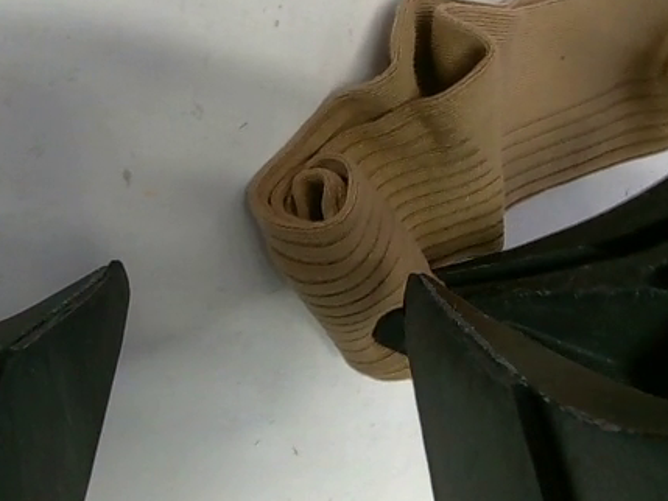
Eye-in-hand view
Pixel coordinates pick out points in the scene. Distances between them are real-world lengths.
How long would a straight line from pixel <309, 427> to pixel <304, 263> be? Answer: 3.3 inches
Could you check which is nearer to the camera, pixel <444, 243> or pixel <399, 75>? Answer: Pixel <399, 75>
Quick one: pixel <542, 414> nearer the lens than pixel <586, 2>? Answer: Yes
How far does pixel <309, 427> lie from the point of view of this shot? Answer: 8.9 inches
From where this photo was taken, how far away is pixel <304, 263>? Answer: 6.7 inches
